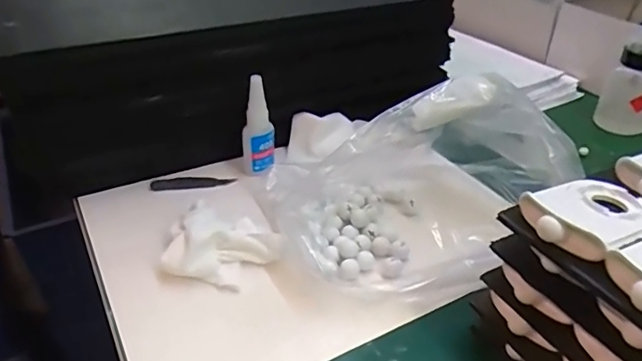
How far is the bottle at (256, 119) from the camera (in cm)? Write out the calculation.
Edge pixels: (257, 74), (257, 174)
Real size across the line of sight ≈ 10.1 cm
Size in pixels = 174 - 74 = 100 px
Focal length ≈ 520 px
Depth = focal length × real size / size in pixels = 520 × 10.1 / 100 = 52.5 cm
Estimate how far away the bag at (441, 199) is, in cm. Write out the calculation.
Edge pixels: (288, 248), (570, 139)
Real size across the line of sight ≈ 26.6 cm
Size in pixels = √((570 - 288)² + (248 - 139)²) = 302 px
Depth = focal length × real size / size in pixels = 520 × 26.6 / 302 = 45.8 cm
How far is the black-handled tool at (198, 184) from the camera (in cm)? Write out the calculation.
Edge pixels: (149, 185), (236, 180)
Real size across the line of sight ≈ 8.7 cm
Size in pixels = √((236 - 149)² + (185 - 180)²) = 87 px
Depth = focal length × real size / size in pixels = 520 × 8.7 / 87 = 52.0 cm
